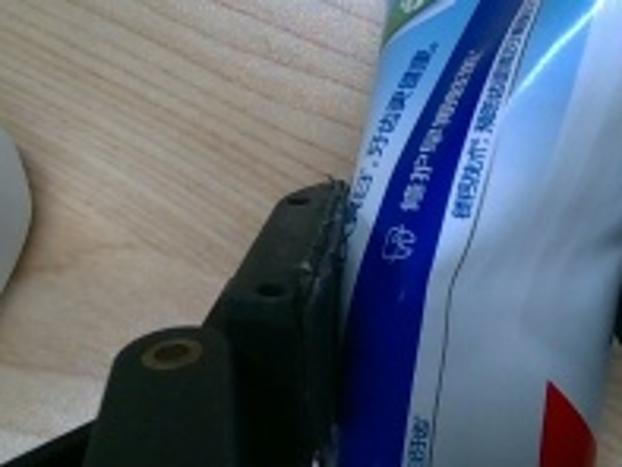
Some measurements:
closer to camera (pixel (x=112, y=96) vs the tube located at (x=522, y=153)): The tube located at (x=522, y=153)
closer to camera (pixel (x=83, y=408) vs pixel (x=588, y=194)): Pixel (x=588, y=194)
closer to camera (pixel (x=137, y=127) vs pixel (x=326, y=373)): Pixel (x=326, y=373)
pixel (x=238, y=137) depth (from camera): 5.0 in
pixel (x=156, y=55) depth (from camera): 5.1 in
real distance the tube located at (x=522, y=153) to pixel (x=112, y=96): 3.1 in
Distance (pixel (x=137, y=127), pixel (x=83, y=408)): 2.0 in
